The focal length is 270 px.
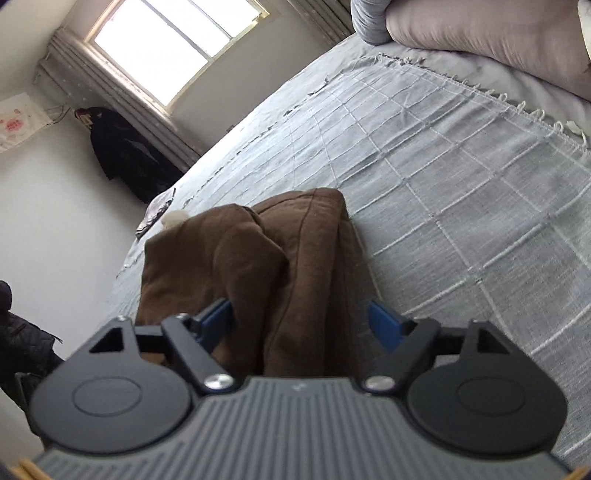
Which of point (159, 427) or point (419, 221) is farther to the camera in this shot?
point (419, 221)

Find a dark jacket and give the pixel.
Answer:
[19, 332]

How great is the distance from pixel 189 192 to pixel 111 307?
588mm

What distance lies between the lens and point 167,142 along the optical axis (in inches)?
86.43

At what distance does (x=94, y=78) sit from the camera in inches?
65.95

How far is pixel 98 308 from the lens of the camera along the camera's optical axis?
150.6cm

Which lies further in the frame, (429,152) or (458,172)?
(429,152)

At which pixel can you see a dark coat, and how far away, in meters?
(122, 155), 1.998 meters

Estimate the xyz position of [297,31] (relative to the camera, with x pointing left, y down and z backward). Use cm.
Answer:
(0.7, -175.7, -182.5)

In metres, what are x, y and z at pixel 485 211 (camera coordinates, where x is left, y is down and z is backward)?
(-0.149, -0.023, -0.180)

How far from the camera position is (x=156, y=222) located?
124.9cm

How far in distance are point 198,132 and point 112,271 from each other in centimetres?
146.1

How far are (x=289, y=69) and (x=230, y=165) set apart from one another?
5.694 feet

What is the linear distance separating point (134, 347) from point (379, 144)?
354mm

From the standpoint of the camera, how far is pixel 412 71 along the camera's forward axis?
1.318 feet

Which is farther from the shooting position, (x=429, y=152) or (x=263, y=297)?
(x=429, y=152)

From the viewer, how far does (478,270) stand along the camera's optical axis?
0.160 m

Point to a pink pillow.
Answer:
[480, 37]

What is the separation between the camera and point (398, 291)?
19.8cm

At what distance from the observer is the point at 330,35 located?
1.741 m
